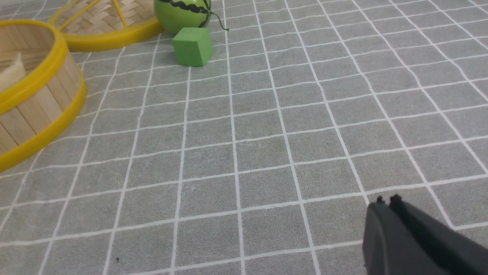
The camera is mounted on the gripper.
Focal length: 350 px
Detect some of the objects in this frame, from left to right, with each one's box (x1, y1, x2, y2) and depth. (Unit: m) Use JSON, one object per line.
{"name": "yellow rimmed wooden basket", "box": [0, 20, 87, 172], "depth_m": 0.334}
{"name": "beige object", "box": [0, 53, 26, 92], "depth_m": 0.374}
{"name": "yellow rimmed wooden basket", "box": [48, 0, 164, 52], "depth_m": 0.506}
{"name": "green cube", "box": [172, 28, 214, 67], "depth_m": 0.409}

